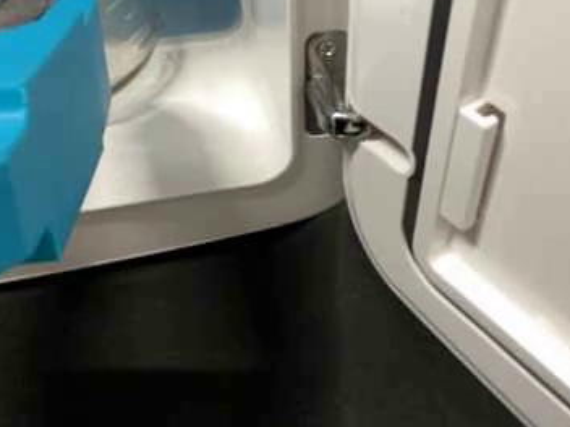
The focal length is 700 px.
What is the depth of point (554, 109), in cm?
13.6
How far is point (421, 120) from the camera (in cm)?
16.2
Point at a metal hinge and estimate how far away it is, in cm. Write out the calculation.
Location: (331, 117)
Opposite edges: (337, 31), (337, 136)
Size in the image = 136 - 31 = 105 px
Actual size ≈ 2.8 cm
Distance = focal length · actual size / size in the image = 700 · 2.8 / 105 = 18.7 cm
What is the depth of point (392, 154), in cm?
18.2
